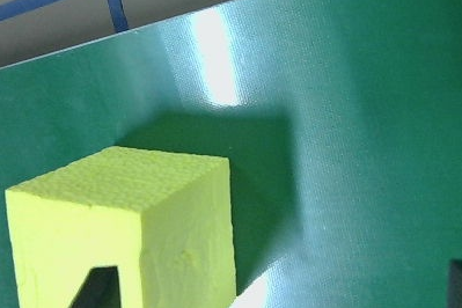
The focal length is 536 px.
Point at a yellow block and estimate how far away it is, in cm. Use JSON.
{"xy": [124, 248], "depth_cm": 18.0}
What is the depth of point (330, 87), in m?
0.20
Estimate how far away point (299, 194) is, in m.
0.21
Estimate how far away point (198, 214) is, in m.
0.20
